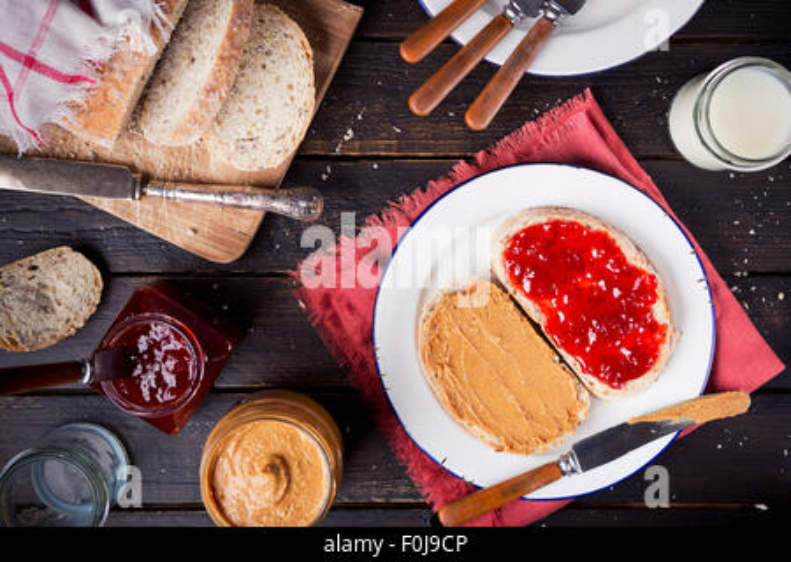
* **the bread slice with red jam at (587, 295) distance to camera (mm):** 559
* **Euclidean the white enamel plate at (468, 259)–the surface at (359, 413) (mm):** 129
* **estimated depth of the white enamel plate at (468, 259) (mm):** 584
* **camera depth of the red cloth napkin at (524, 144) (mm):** 588
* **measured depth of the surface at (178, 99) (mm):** 538
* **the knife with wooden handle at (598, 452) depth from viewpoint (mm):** 565
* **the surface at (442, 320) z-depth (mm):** 571
